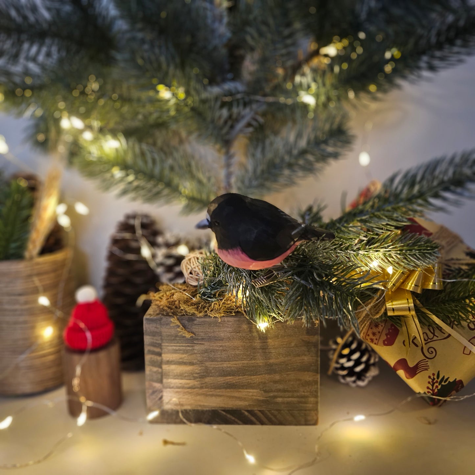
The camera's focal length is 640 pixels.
farther item, the pine cone at (x=129, y=286) vs the wooden peg figure at (x=91, y=356): the pine cone
distance from camera to pixel (x=456, y=26): 23 in
estimated 3D distance, the pine cone at (x=129, y=286) to the wooden peg figure at (x=91, y=356): 6 in
the pink robin bird ornament at (x=255, y=231) depth from viewpoint: 17 in
